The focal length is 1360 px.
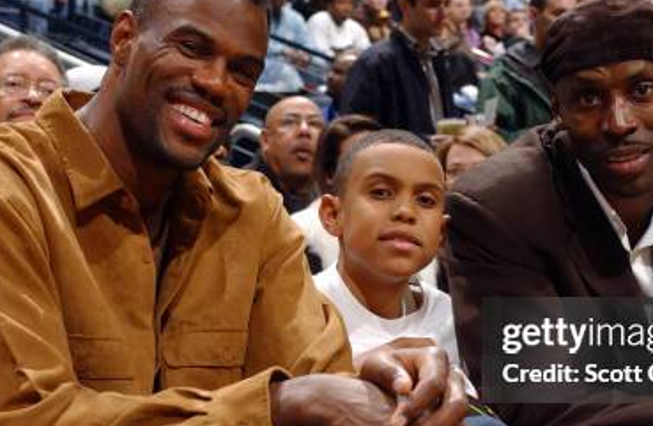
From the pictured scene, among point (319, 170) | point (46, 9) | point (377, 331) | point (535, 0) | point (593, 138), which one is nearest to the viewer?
point (593, 138)

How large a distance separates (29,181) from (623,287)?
1199 millimetres

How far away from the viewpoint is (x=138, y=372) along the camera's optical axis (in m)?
2.06

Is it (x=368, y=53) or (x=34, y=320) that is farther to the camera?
(x=368, y=53)

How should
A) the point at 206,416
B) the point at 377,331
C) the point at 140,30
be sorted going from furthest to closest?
the point at 377,331 → the point at 140,30 → the point at 206,416

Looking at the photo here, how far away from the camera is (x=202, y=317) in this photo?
2.16 meters

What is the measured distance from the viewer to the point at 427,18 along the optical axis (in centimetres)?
546

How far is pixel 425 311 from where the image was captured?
3.22 m

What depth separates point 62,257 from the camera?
199 cm

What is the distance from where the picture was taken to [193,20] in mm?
2142

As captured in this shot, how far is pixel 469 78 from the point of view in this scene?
658 cm

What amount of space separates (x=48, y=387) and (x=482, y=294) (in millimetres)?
1041

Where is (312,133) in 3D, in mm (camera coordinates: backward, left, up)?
(-5321, 55, 310)

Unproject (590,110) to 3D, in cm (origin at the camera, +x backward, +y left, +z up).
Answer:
(-263, -51, 20)

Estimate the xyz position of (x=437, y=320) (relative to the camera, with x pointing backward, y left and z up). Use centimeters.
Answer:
(-321, -26, -26)

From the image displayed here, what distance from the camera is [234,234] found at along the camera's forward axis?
7.34 ft

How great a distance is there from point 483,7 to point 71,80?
8872 millimetres

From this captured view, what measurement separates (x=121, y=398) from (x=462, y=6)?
7899 mm

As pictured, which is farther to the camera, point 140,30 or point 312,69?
point 312,69

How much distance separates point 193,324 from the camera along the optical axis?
7.06 feet

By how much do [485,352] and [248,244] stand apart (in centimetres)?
58

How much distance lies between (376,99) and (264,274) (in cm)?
318

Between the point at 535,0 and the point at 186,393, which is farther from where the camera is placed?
the point at 535,0
